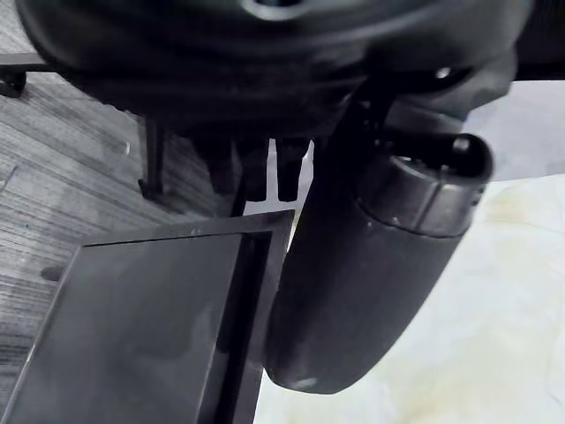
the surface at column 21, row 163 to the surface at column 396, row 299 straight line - 74.2 cm.
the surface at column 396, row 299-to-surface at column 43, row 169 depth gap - 49.4 cm.
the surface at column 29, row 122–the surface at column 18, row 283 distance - 32.0 cm.
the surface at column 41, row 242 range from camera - 54.5 cm.
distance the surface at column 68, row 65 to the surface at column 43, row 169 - 70.0 cm.
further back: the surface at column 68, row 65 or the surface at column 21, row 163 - The surface at column 21, row 163.
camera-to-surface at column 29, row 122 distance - 54.1 cm.
